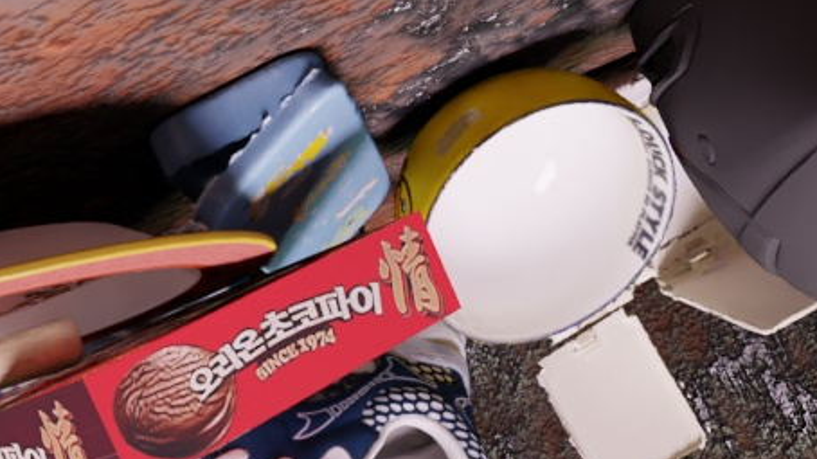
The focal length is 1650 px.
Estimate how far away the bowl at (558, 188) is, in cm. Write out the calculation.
Endpoints: (398, 201), (683, 201)
True size ≈ 12.0 cm
Size in pixels = 683 − 398 = 285 px
Distance from the camera = focal length × true size ÷ size in pixels = 1650 × 12.0 ÷ 285 = 69.5 cm
